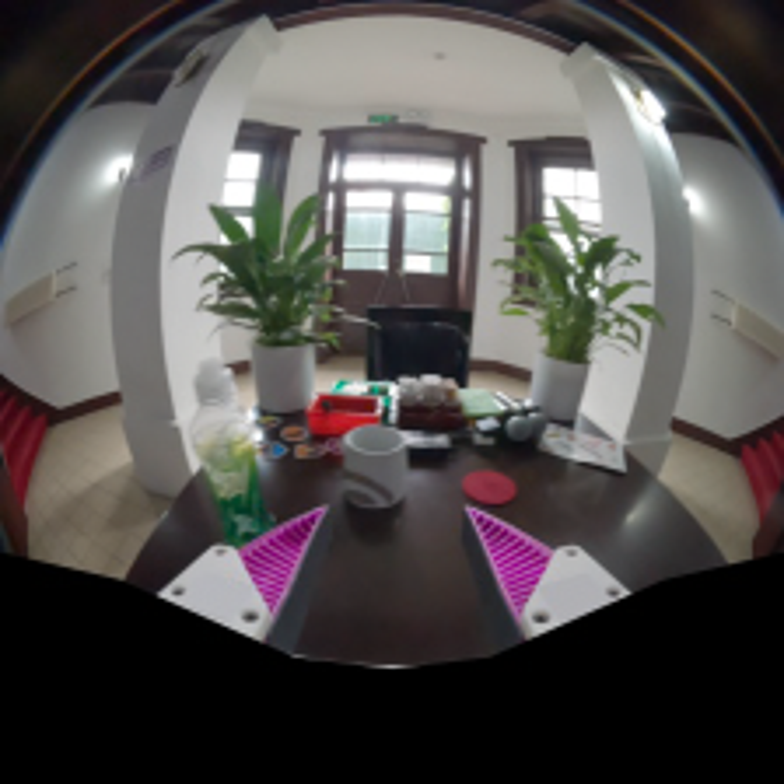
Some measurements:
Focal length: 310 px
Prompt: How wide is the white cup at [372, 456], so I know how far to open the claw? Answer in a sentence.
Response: In reality, the white cup at [372, 456] is 71 mm wide.

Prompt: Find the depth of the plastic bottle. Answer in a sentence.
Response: The plastic bottle sits 232 mm from the camera.

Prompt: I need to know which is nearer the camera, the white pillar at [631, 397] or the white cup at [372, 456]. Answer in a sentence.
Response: Of the white cup at [372, 456] and the white pillar at [631, 397], the one nearer the lens is the white cup.

